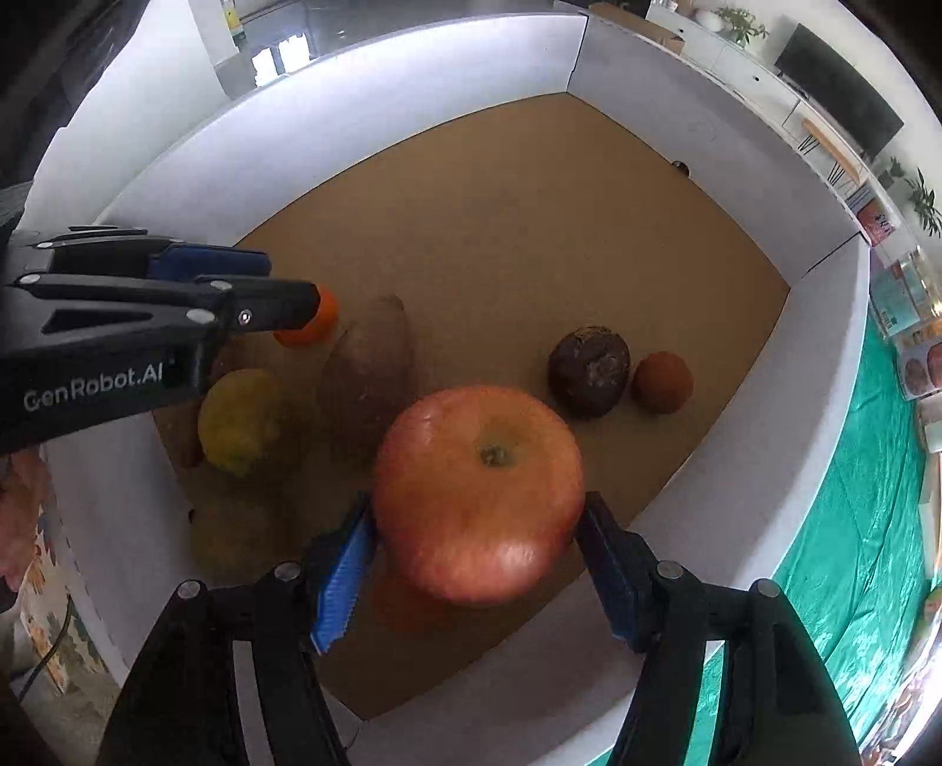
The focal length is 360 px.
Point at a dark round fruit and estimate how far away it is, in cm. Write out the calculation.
Position in the image: (590, 363)
Edge pixels: (589, 326), (589, 417)
Size in pixels = 417 - 326 = 91 px
True size ≈ 4.3 cm
Distance from the camera = focal length * true size / size in pixels = 360 * 4.3 / 91 = 17.0 cm
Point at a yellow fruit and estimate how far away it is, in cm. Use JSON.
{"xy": [243, 426], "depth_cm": 12.5}
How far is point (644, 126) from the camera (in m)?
0.223
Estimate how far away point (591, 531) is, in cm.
9.1
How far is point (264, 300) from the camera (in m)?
0.093
